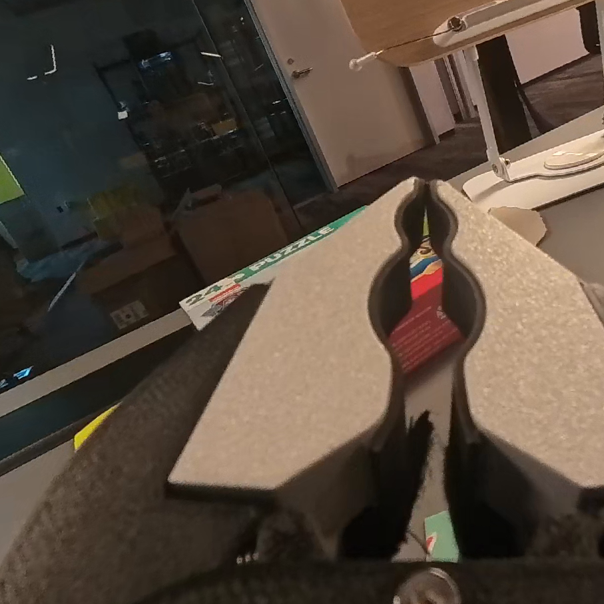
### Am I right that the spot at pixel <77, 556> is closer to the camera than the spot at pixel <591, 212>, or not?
Yes.

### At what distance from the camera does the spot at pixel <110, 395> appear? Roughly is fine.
It's 0.47 m away.

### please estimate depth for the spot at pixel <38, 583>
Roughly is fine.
About 0.07 m from the camera.

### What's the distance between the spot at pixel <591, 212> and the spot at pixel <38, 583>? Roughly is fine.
The distance is about 0.41 m.

